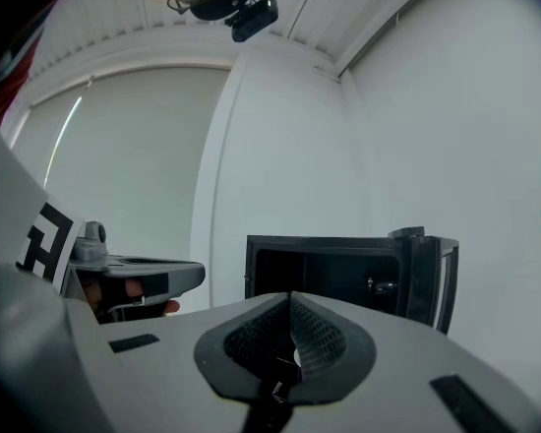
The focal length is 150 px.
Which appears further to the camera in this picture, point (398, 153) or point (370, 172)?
point (370, 172)

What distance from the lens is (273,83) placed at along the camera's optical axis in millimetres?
949

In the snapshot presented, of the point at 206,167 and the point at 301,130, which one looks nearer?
the point at 206,167

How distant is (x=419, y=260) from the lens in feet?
0.52

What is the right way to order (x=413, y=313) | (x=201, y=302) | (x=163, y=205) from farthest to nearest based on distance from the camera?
(x=163, y=205) → (x=201, y=302) → (x=413, y=313)

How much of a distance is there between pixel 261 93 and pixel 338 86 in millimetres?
917

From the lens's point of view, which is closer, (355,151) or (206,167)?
(206,167)

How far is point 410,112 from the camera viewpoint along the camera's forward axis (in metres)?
0.58

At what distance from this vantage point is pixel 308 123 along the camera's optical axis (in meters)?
0.95

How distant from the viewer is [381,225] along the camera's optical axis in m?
0.77

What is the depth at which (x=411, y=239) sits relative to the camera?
178mm

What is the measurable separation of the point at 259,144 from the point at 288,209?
42.8 cm

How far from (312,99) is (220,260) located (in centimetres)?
134.0

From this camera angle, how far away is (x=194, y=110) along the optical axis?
38.32 inches

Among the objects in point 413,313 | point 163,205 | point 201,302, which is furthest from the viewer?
point 163,205

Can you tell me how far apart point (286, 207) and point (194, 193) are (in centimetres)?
60.1

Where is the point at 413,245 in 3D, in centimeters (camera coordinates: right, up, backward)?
(22.7, -4.7, -17.3)

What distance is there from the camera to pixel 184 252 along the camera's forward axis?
2.830ft

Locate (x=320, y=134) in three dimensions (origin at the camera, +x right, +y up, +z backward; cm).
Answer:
(34.7, 59.8, -95.4)

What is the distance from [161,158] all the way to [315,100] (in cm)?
124.8

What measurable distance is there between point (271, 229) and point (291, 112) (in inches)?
33.12

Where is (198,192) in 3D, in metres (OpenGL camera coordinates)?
(-0.375, 0.124, -0.736)

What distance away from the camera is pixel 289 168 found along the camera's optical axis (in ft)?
2.82
